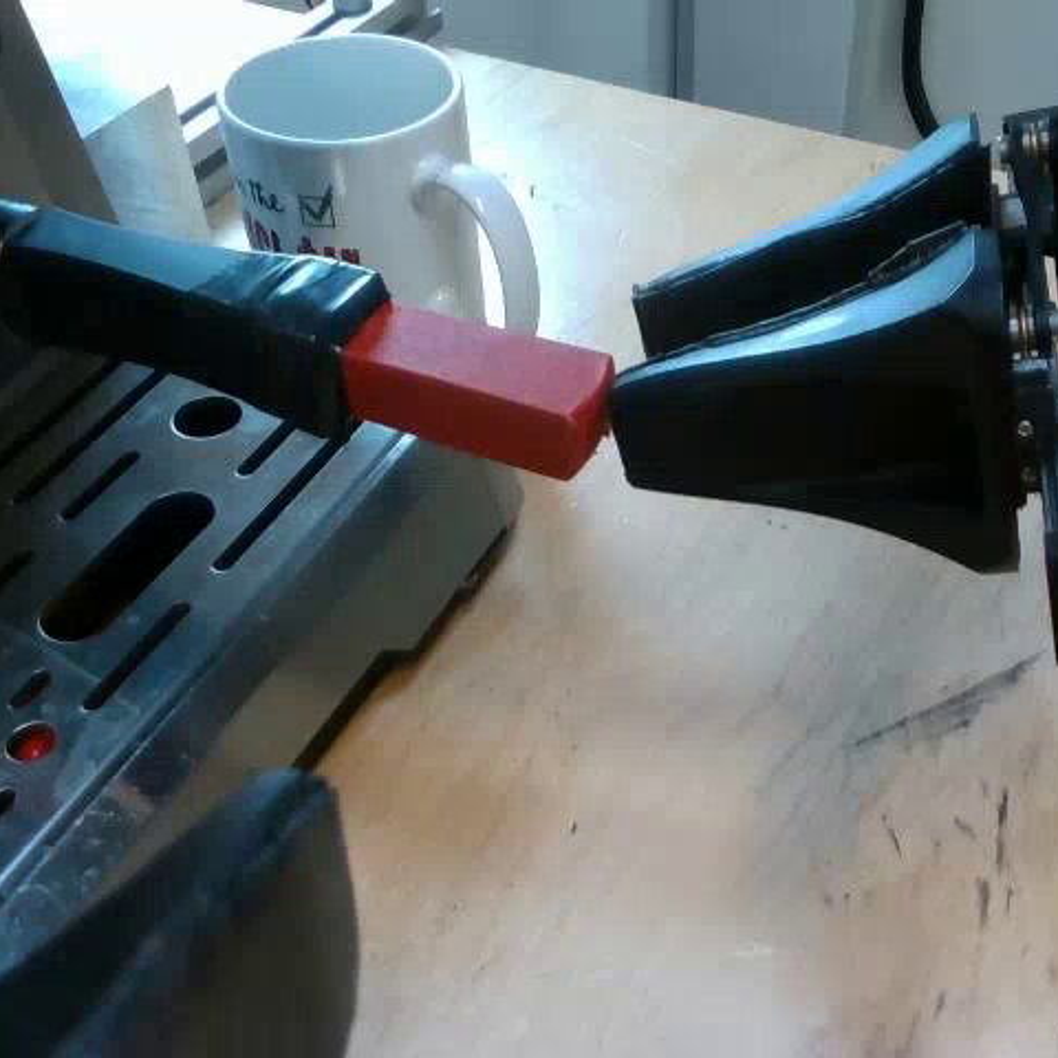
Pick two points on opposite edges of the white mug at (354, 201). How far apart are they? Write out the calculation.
Actual span ~ 8.3 cm
Opposite edges: (248, 229), (481, 169)
Apparent span = sqrt((481 - 248)**2 + (229 - 169)**2) = 241 px
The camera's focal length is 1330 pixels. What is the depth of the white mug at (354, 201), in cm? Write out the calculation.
Depth = focal length * actual span / apparent span = 1330 * 8.3 / 241 = 45.8 cm
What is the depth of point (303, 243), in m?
0.449
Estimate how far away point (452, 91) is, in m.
0.452
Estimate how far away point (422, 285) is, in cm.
46.8
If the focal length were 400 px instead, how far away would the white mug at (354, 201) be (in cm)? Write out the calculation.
Depth = focal length * actual span / apparent span = 400 * 8.3 / 241 = 13.8 cm
